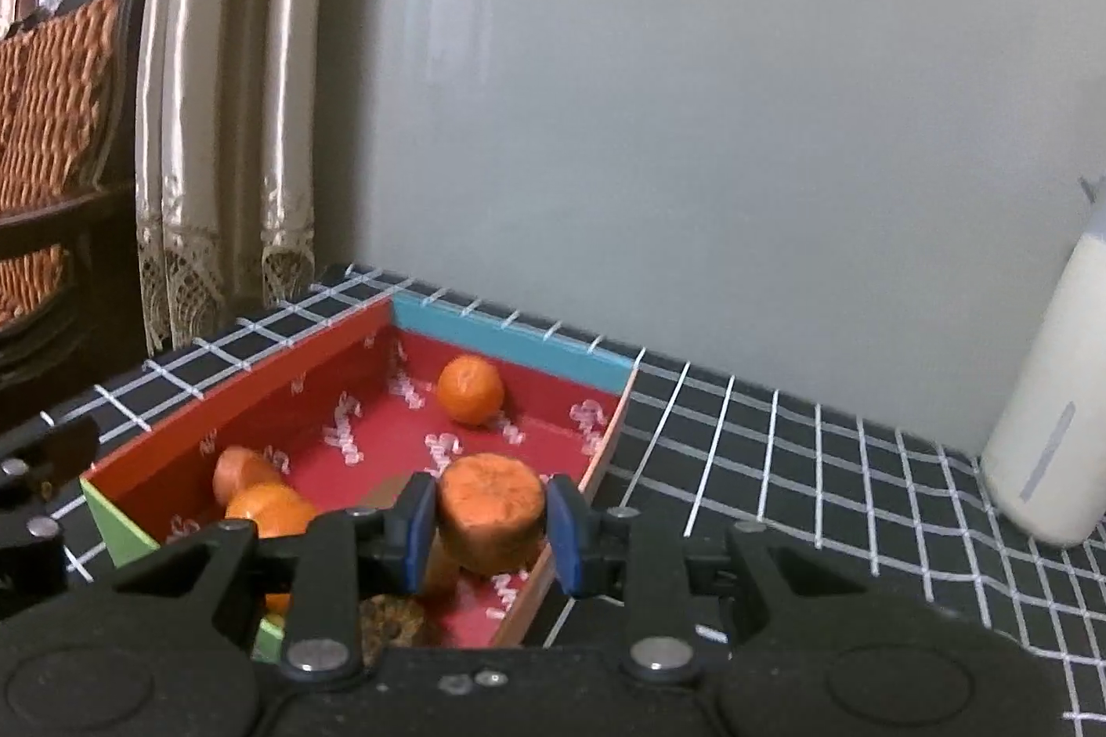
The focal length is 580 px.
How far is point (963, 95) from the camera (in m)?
0.312
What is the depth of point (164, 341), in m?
0.616
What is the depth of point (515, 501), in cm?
12.3
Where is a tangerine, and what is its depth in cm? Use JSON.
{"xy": [471, 388], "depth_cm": 33.7}
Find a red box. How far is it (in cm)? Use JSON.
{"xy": [316, 366], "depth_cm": 32.0}
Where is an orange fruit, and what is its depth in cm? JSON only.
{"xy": [490, 509], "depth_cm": 12.1}
